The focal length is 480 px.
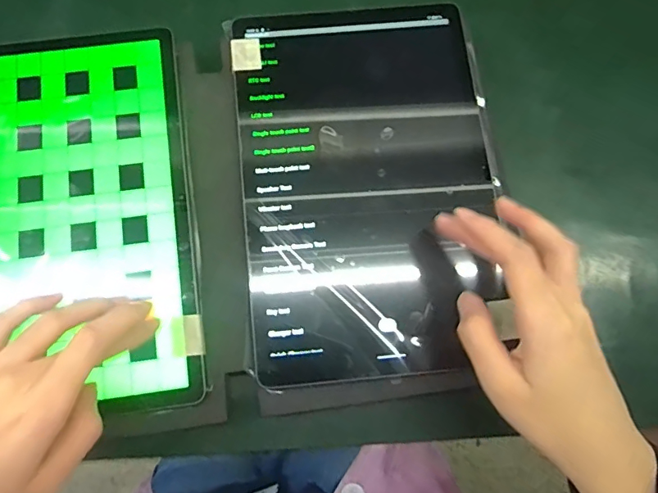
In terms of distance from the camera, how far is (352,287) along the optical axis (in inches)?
12.12

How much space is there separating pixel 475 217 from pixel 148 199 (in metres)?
0.200

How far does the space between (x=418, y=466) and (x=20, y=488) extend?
1.194 ft

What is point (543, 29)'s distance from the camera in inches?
15.62

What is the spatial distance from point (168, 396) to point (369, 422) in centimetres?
12.9

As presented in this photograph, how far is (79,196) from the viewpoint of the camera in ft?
0.991

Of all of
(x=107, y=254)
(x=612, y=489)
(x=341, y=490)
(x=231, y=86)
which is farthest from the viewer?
(x=341, y=490)

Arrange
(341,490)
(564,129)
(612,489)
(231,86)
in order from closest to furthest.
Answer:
1. (612,489)
2. (231,86)
3. (564,129)
4. (341,490)

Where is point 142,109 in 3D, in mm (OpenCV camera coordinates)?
(-127, -94, 315)

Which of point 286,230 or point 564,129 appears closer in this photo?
point 286,230

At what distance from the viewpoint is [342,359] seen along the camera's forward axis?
11.80 inches

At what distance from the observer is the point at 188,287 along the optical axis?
298 mm

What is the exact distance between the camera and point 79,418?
23.8 centimetres

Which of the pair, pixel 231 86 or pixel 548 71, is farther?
pixel 548 71

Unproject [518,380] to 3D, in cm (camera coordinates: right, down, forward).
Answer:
(9.1, 6.4, 24.4)

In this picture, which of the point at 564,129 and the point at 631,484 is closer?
the point at 631,484

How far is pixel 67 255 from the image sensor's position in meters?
0.293

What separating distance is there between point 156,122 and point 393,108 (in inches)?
6.36

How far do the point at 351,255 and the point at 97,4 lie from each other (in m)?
0.284

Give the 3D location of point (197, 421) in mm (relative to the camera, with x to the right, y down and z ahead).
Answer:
(-82, 107, 295)

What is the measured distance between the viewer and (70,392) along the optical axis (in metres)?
0.215

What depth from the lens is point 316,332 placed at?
0.301 metres
